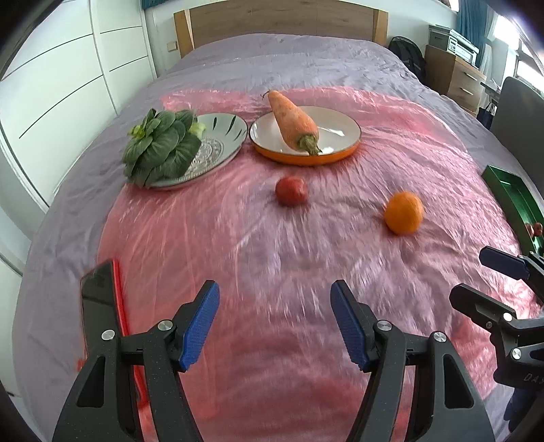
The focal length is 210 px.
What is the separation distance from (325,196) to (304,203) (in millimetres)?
26

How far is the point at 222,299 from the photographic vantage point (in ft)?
0.51

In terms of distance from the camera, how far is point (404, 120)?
30.6 cm

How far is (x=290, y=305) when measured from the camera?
0.15m

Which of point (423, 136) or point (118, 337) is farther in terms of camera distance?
point (423, 136)

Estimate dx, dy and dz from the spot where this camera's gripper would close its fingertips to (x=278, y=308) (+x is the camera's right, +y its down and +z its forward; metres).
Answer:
(0.005, 0.026, 0.023)

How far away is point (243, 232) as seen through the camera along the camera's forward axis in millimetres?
192

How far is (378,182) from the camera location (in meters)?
0.22

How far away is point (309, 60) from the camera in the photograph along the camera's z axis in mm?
673

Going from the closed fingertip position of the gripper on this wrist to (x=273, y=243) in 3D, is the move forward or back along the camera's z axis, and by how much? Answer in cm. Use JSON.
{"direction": "forward", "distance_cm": 5.6}

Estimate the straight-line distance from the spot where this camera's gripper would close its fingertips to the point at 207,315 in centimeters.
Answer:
4.9

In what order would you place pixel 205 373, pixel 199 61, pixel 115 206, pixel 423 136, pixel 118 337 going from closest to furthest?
pixel 118 337
pixel 205 373
pixel 115 206
pixel 423 136
pixel 199 61

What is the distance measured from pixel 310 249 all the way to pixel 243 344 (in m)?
0.10

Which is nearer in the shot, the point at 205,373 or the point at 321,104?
the point at 205,373

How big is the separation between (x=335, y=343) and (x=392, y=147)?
0.28m

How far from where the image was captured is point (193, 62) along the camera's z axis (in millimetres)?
794

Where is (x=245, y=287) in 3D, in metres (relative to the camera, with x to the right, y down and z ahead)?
(-0.022, 0.047, 0.163)

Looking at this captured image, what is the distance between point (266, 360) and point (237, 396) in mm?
37

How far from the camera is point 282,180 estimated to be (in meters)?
0.20

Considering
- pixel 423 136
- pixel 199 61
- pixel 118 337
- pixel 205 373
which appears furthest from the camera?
pixel 199 61

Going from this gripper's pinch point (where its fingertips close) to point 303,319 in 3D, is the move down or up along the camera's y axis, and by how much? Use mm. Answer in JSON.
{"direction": "down", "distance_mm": 34}

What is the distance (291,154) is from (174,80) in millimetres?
761

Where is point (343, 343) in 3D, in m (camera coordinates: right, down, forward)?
(0.053, 0.086, 0.133)

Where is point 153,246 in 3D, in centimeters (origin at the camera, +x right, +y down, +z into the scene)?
(-11.9, 1.7, 18.5)

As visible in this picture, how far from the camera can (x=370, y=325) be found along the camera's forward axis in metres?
0.07

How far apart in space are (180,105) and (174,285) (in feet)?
1.12

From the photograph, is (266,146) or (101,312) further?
(266,146)
